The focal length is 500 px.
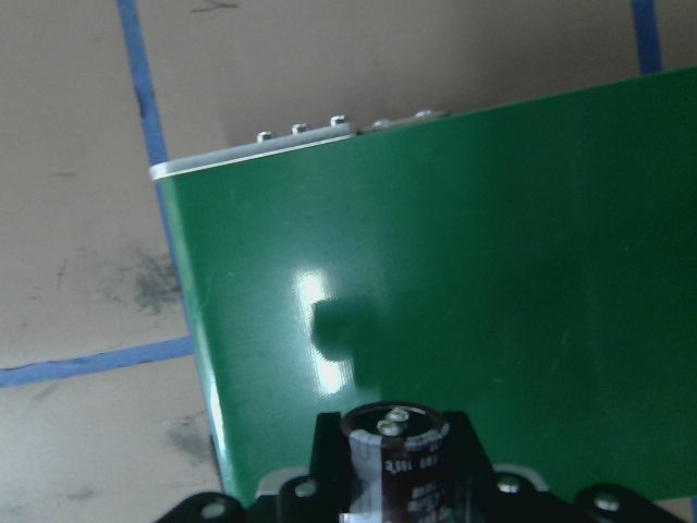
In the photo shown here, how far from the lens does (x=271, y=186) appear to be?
18.7 centimetres

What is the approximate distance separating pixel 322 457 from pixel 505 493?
1.79 inches

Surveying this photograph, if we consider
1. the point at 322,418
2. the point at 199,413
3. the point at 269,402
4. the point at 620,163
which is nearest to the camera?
the point at 322,418

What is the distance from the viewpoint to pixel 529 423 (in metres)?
0.186

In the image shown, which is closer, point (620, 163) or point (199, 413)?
point (620, 163)

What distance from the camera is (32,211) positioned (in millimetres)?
274

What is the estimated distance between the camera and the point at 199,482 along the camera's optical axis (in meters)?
0.281

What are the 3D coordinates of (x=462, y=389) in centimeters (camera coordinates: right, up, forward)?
(4.1, -4.8, 18.8)

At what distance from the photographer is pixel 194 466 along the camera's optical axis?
0.280m

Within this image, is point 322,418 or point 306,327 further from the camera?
point 306,327

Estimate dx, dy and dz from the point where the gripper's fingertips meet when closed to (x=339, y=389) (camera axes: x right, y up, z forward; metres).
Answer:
(-0.017, 0.009, 0.033)

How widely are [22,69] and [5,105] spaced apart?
21 millimetres

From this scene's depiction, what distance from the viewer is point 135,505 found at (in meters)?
0.286

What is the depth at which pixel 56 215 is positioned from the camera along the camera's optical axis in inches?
10.75

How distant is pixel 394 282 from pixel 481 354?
0.137 feet

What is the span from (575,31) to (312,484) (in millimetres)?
228

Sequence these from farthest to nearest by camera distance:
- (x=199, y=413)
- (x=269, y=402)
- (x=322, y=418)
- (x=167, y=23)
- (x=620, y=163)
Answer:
(x=199, y=413), (x=167, y=23), (x=269, y=402), (x=620, y=163), (x=322, y=418)

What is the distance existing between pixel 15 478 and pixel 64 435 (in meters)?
0.044

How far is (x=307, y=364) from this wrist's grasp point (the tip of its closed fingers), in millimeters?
48

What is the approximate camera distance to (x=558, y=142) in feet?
0.577

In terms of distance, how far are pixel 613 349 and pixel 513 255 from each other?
0.050m

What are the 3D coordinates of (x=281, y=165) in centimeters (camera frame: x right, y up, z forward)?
(-2.6, 3.5, 18.5)

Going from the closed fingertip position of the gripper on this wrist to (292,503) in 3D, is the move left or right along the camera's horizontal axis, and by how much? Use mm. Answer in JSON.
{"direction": "left", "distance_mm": 25}

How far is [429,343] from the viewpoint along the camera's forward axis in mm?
188

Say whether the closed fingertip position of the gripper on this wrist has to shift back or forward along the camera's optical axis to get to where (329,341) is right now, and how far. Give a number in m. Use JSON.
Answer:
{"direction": "forward", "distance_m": 0.031}

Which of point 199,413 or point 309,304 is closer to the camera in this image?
point 309,304

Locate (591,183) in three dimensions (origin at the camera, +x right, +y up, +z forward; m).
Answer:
(0.084, 0.027, 0.177)
